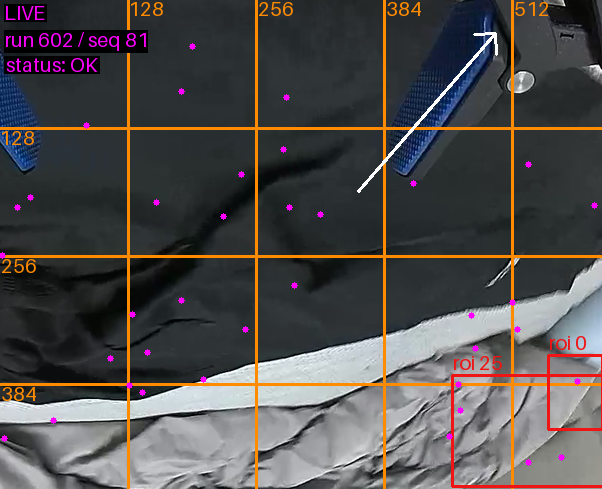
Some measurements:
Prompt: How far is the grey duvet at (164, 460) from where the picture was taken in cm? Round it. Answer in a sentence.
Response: Relative to the camera, the grey duvet at (164, 460) sits at a depth of 62 cm.

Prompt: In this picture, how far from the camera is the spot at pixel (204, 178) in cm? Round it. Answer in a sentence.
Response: The spot at pixel (204, 178) lies at roughly 24 cm from the camera.

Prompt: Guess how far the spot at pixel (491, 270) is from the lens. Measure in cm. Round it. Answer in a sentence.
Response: The spot at pixel (491, 270) sits 52 cm from the camera.

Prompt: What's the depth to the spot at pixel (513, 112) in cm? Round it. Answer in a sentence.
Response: Seen from the camera, the spot at pixel (513, 112) lies at a depth of 29 cm.

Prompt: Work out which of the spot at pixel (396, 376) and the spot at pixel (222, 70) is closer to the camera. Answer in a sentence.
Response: Out of the spot at pixel (396, 376) and the spot at pixel (222, 70), closest to the camera is the spot at pixel (222, 70).

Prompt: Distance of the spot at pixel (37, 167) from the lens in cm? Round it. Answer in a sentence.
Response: The distance between the lens and the spot at pixel (37, 167) is 18 cm.

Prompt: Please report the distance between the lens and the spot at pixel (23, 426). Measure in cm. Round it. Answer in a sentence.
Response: Along the camera's viewing axis, the spot at pixel (23, 426) is 51 cm out.

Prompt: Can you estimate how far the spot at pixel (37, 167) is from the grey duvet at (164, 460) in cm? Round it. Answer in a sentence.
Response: As the crow flies, the grey duvet at (164, 460) to the spot at pixel (37, 167) is 61 cm.

